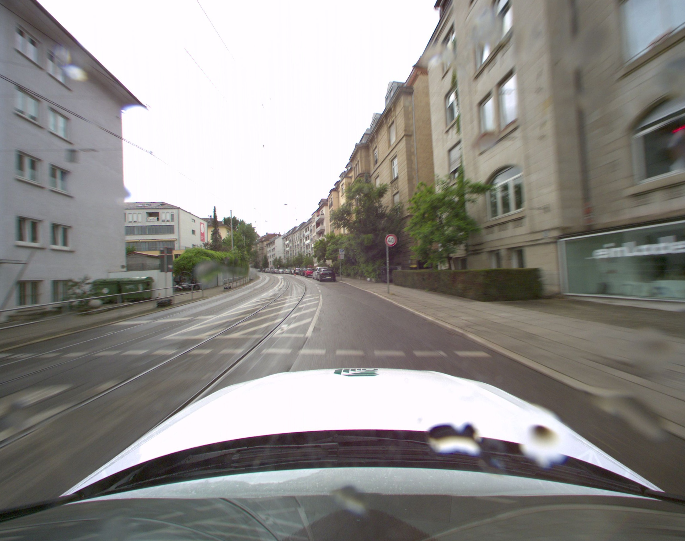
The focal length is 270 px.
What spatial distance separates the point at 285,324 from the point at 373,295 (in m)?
7.15

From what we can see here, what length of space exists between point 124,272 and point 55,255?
460 centimetres

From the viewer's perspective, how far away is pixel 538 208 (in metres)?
9.63

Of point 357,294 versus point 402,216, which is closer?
point 357,294

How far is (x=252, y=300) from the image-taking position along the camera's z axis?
52.0 ft

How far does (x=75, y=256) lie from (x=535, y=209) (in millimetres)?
21823

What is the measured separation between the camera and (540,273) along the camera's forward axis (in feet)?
31.3

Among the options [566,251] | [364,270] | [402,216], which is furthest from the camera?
[364,270]

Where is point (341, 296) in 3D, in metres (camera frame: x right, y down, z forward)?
(-0.02, 1.46, 15.17)

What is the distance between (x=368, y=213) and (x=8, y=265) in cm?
2199

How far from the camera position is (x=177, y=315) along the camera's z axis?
454 inches

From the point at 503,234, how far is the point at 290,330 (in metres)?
10.0

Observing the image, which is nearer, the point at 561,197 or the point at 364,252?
the point at 561,197

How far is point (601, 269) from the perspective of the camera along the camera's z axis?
27.8 feet

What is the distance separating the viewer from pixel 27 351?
6997 millimetres

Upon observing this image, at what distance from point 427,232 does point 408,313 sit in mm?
5574

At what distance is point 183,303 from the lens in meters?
15.6

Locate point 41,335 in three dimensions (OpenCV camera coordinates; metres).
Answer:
(-9.16, 1.94, 8.56)

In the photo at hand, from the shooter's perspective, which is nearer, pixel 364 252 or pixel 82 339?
pixel 82 339

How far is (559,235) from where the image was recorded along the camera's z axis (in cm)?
881

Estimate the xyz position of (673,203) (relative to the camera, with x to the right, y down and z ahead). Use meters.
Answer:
(8.86, -1.77, 6.78)

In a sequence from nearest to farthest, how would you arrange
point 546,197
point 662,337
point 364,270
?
1. point 662,337
2. point 546,197
3. point 364,270

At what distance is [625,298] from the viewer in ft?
23.7
